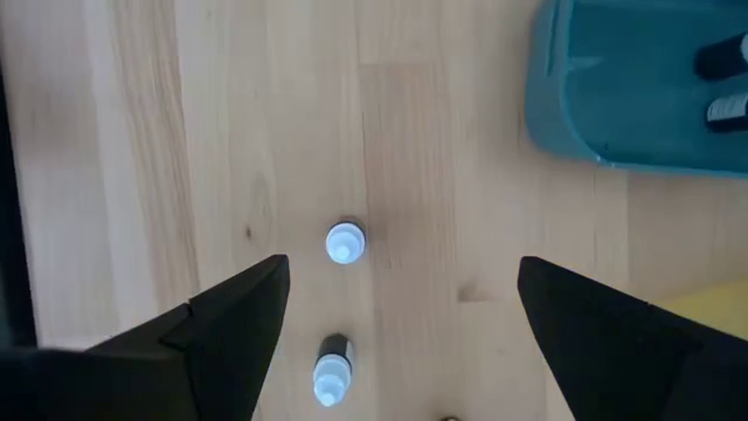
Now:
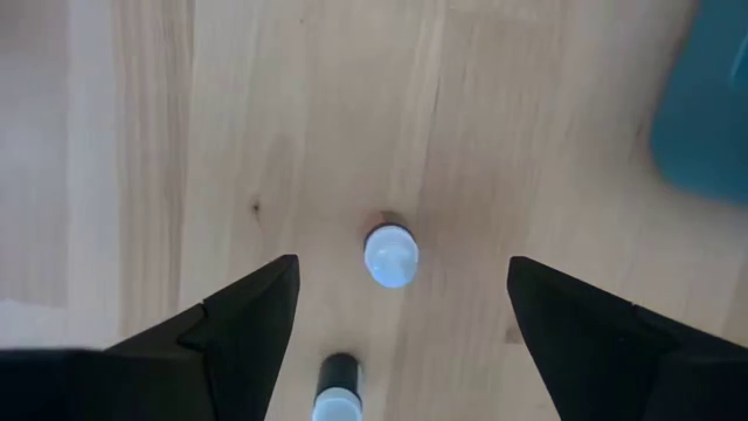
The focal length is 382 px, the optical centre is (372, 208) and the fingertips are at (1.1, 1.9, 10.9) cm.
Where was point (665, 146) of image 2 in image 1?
[538, 133]
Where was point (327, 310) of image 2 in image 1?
[316, 304]
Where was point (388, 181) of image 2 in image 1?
[341, 194]
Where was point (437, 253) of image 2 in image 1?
[390, 240]
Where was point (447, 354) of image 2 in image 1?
[415, 320]
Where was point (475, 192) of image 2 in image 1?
[407, 189]
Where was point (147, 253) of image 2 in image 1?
[174, 284]
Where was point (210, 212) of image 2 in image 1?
[215, 242]
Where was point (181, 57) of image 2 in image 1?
[177, 135]
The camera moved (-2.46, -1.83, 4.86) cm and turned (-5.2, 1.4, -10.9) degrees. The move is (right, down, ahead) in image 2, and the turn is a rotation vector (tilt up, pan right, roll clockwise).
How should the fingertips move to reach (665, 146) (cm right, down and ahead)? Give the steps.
In image 1: (538, 133)
Lens distortion: small
With the camera's turn undone = (538, 133) rotated by (5.2, -1.4, 10.9) degrees = (544, 130)
Disparity in x = 544 - 665 = -121 px
Pixels from centre = 544 - 372 = 172 px
Depth = (focal length × move right - pixels from centre × move ahead) / disparity = (382 × (-2.46) - 172 × 4.86) / (-121) = (-939.72 - 835.92) / (-121) = -1775.64 / (-121) = 14.7 cm
Right of the camera = (x - centre x) × depth / focal length = (665 - 372) × 14.7 / 382 = 11.3 cm
Down from the camera = (y - centre y) × depth / focal length = (146 - 208) × 14.7 / 382 = -2.4 cm
Offset = (right, down, depth) - fingertips = (11.3, -2.4, 14.7) - (1.1, 1.9, 10.9) = (10.2, -4.3, 3.8) cm
Is that point where the fingertips would close? no
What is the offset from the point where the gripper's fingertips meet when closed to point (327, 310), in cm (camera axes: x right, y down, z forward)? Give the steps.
In image 1: (316, 304)
Lens distortion: small
With the camera's turn undone = (316, 304) rotated by (5.2, -1.4, 10.9) degrees = (294, 255)
Disparity in y = 255 - 310 = -55 px
Pixels from centre = 255 - 208 = 47 px
Depth = (focal length × move down - pixels from centre × move ahead) / disparity = (382 × (-1.83) - 47 × 4.86) / (-55) = (-699.06 - 228.42) / (-55) = -927.48 / (-55) = 16.9 cm
Right of the camera = (x - centre x) × depth / focal length = (327 - 372) × 16.9 / 382 = -2.0 cm
Down from the camera = (y - centre y) × depth / focal length = (310 - 208) × 16.9 / 382 = 4.5 cm
Offset = (right, down, depth) - fingertips = (-2.0, 4.5, 16.9) - (1.1, 1.9, 10.9) = (-3.1, 2.6, 6.0) cm
Is that point where the fingertips would close? no
